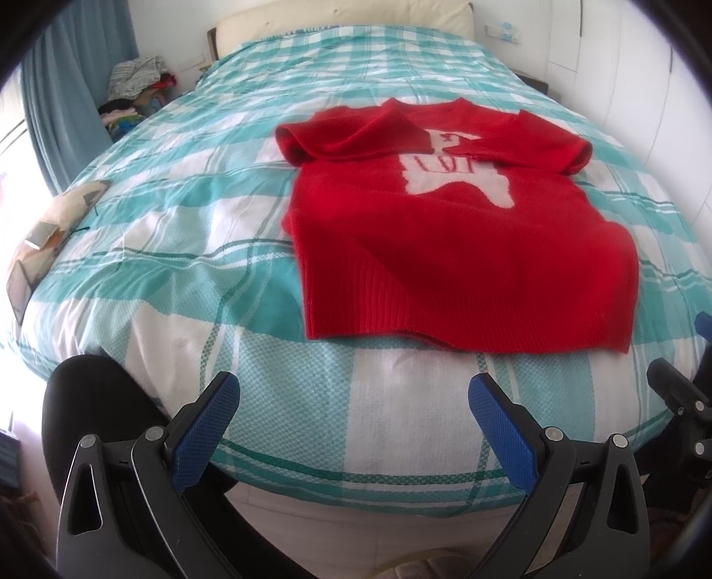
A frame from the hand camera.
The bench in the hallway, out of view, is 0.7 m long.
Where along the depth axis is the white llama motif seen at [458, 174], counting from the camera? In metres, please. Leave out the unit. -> 0.255
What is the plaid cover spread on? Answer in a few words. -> On the bed.
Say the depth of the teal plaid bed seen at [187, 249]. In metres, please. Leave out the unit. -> 0.252
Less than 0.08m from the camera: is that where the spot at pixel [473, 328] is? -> No
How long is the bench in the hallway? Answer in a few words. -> 0.7 m
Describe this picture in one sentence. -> A red sweater with a white animal-like design lies on a bed with a teal and white plaid cover, with black and blue gripper jaws in the foreground.
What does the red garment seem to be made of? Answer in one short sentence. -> It seems to be made of knitted yarn.
